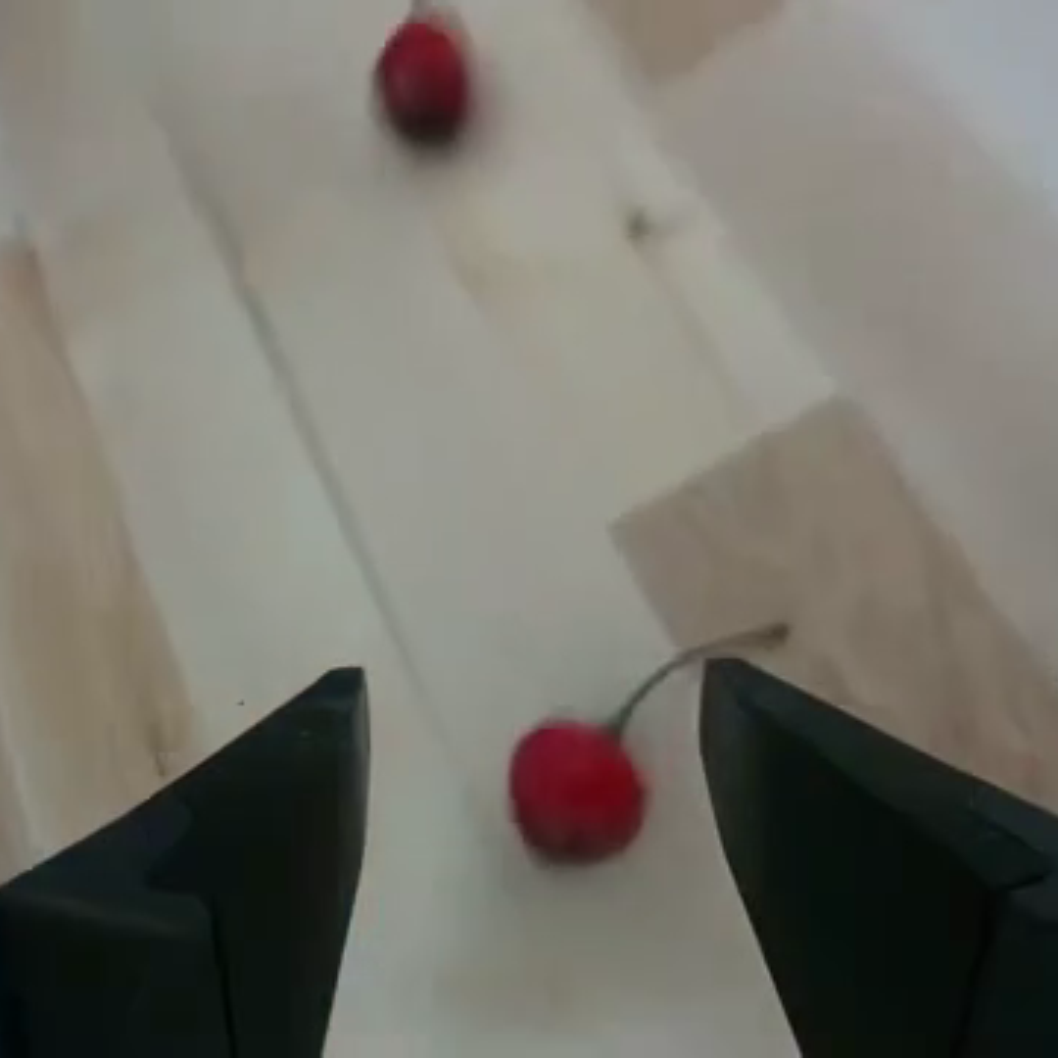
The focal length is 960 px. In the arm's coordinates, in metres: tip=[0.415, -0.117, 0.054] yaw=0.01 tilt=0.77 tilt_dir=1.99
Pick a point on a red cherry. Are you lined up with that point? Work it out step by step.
Red cherry: pixel (580, 792)
Spot straight below the gripper: (603, 746)
Offset right in the image ≈ -0.003 m
Offset up in the image ≈ -0.007 m
Image right, in the arm's axes = (cos(yaw), sin(yaw)) = (cos(0.01), sin(0.01)) = (1.000, 0.010)
Image up, in the arm's axes = (-sin(yaw), cos(yaw)) = (-0.010, 1.000)
Move = offset right * image right + offset up * image up = -0.003 * (1.000, 0.010) + (-0.007) * (-0.010, 1.000) = (-0.003, -0.007) m
Goal = tip + move = (0.415, -0.117) + (-0.003, -0.007) = (0.412, -0.124) m
Length of the move = sqrt((-0.003)^2 + (-0.007)^2) = 0.008 m
Lined up (within 0.02 m)? 0.008 < 0.02, so yes
